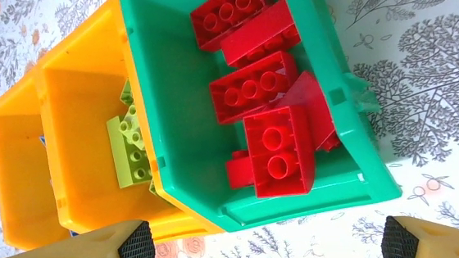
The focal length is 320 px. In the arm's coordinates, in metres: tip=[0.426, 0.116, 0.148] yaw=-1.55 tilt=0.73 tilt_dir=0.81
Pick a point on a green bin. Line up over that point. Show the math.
Green bin: pixel (155, 87)
Spot straight below the gripper: (355, 185)
Offset right in the picture ≈ -0.111 m
Offset up in the picture ≈ 0.056 m
Picture right, in the arm's axes = (cos(yaw), sin(yaw)) = (cos(-1.55), sin(-1.55)) = (0.021, -1.000)
Picture up, in the arm's axes = (-sin(yaw), cos(yaw)) = (1.000, 0.021)
Move = offset right × picture right + offset up × picture up = -0.111 × (0.021, -1.000) + 0.056 × (1.000, 0.021) = (0.054, 0.112) m
Target = tip + move = (0.426, 0.116) + (0.054, 0.112) = (0.480, 0.228) m
Distance to move = √(0.054² + 0.112²) = 0.124 m
Lined up before moving (within 0.02 m)? 0.124 ≥ 0.02, so no
